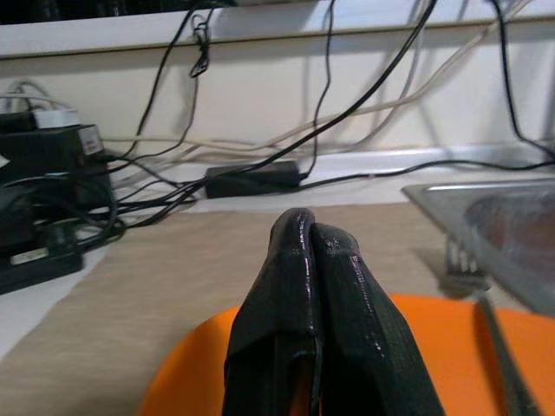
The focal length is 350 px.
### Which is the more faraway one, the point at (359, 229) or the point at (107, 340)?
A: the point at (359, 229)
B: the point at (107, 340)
A: the point at (359, 229)

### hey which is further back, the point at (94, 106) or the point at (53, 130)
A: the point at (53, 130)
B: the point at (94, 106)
B: the point at (94, 106)

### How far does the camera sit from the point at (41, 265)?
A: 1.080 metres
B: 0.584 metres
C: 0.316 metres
C: 0.316 metres

